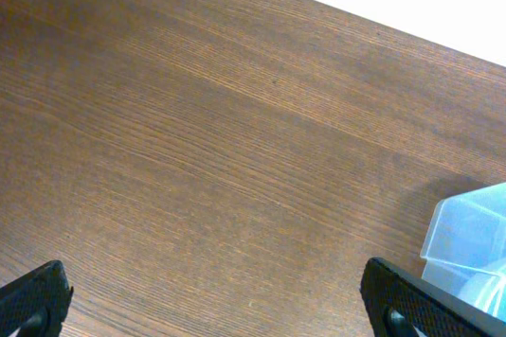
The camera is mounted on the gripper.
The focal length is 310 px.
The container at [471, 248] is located 13.1 in from the end effector's fingertips.
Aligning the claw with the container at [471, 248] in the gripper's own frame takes 9.9 in to the right and 5.3 in down.
